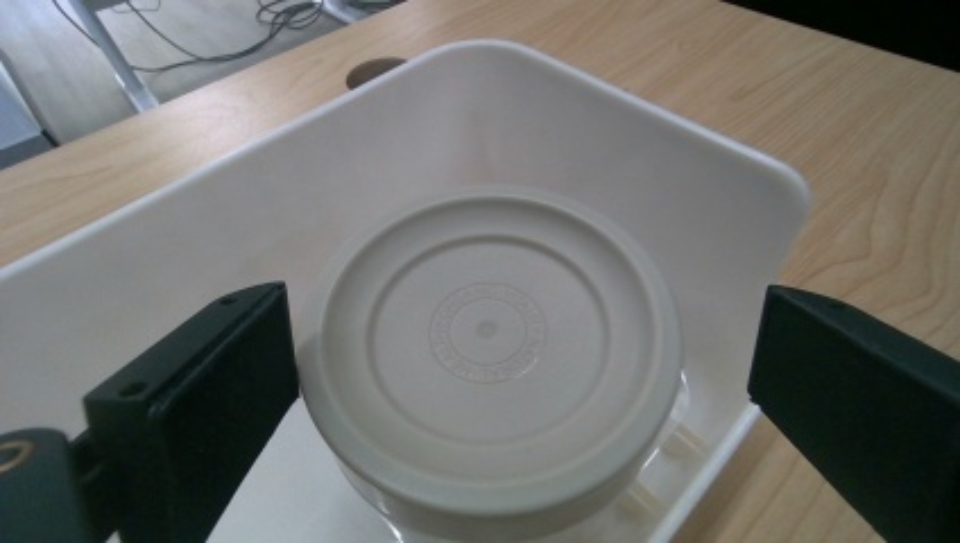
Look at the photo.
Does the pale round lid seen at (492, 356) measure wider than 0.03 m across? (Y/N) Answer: Y.
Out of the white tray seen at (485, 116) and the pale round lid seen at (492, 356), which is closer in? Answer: It's the pale round lid.
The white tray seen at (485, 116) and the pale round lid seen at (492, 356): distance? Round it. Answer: approx 4 in
